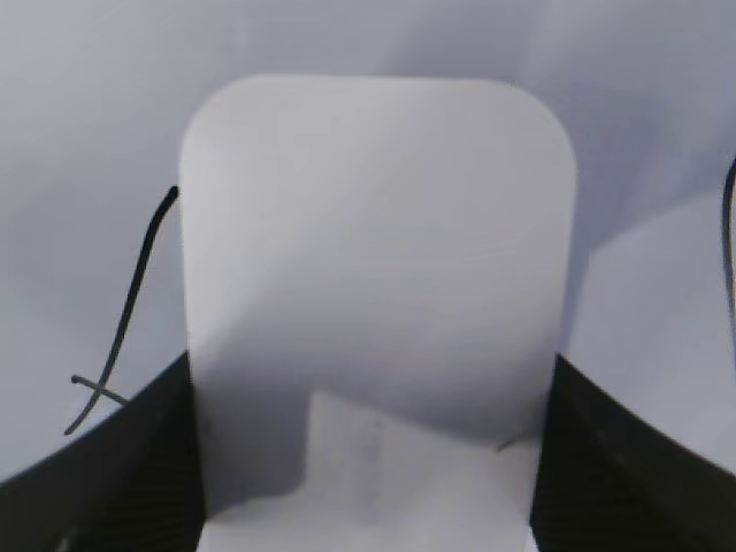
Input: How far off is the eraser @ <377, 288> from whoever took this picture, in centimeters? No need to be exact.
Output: 9 cm
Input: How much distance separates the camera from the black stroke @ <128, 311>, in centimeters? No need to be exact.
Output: 15 cm
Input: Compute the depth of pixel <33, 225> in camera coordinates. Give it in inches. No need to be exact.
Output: 6 in
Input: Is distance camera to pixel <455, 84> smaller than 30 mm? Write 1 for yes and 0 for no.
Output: 0
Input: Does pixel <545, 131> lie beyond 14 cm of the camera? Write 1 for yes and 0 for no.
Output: 0
